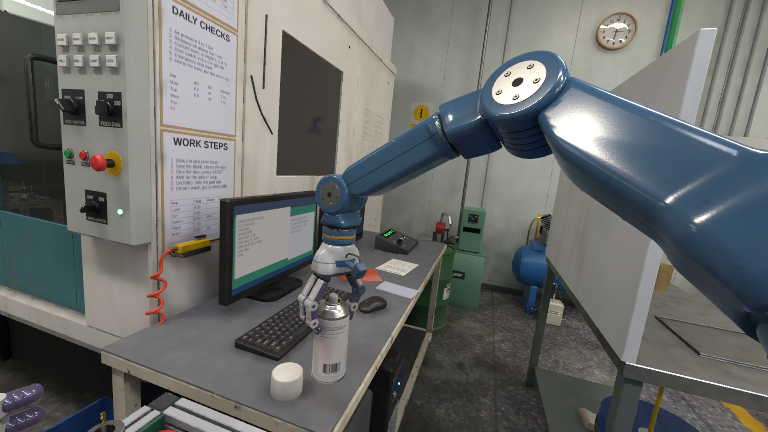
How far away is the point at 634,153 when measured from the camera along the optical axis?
0.260 meters

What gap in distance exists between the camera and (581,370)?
2100 millimetres

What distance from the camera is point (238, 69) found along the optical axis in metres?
1.076

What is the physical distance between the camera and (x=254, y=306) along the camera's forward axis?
102.9cm

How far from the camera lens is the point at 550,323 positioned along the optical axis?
2.706m

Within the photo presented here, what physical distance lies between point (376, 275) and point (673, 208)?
124.4 cm

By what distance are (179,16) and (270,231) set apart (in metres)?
0.653

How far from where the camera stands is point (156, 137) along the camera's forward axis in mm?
848

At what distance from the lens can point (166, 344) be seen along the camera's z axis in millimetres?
790

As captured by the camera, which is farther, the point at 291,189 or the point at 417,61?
the point at 417,61

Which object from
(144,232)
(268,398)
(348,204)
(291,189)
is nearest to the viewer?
(348,204)

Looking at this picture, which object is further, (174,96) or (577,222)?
(577,222)

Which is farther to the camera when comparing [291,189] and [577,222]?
[291,189]

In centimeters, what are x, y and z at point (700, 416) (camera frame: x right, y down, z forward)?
(177.1, 112.2, 177.4)

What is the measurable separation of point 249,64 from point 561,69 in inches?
43.22

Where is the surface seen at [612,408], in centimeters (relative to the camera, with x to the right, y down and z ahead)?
(59.0, 49.7, 81.8)

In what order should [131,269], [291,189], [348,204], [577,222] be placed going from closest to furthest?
1. [348,204]
2. [131,269]
3. [577,222]
4. [291,189]

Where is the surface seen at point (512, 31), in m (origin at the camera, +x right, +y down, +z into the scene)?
(1.230, -1.767, 3.037)

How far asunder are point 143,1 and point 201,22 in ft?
0.593

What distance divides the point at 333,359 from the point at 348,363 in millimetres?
232

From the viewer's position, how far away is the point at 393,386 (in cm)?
117.6

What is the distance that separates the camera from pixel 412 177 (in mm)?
498

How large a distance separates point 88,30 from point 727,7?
160.97 inches
